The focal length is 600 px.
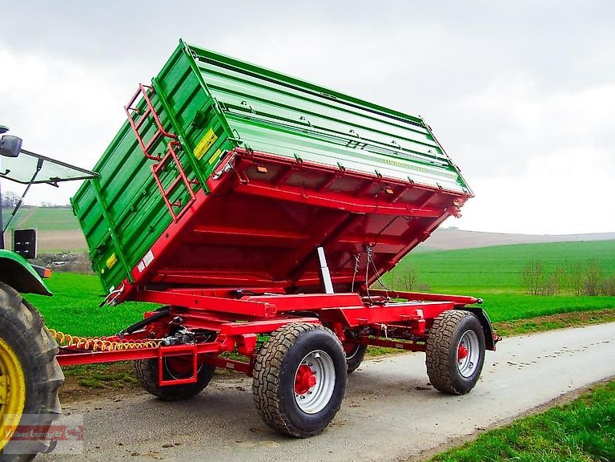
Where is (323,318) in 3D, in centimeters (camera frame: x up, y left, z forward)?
(-100, -19, 682)

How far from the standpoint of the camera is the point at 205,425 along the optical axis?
5865mm

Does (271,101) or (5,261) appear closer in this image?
(5,261)

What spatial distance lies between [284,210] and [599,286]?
27905mm

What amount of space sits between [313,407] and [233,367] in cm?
89

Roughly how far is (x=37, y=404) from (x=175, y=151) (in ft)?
10.1

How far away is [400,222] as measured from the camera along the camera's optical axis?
8601mm

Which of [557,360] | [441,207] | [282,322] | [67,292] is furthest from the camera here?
[67,292]

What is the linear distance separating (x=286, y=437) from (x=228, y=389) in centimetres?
211

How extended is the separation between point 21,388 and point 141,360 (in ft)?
9.28

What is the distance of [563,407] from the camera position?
676 centimetres

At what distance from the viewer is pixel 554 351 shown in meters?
11.5

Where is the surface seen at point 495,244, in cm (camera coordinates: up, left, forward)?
(-166, -2364, 7544)

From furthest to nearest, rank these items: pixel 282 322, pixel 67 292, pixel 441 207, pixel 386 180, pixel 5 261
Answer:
1. pixel 67 292
2. pixel 441 207
3. pixel 386 180
4. pixel 282 322
5. pixel 5 261

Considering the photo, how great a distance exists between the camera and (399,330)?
806 cm

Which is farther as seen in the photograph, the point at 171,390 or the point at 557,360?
the point at 557,360

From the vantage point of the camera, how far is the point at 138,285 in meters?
6.62

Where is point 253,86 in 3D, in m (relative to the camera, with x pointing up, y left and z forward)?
(1.61, 0.60, 6.67)

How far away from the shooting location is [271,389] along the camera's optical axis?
5385 millimetres

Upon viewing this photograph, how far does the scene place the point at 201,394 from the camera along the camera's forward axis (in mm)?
7211

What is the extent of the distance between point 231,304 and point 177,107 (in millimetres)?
2135

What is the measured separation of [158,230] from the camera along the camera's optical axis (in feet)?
20.7

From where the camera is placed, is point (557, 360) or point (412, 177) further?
point (557, 360)
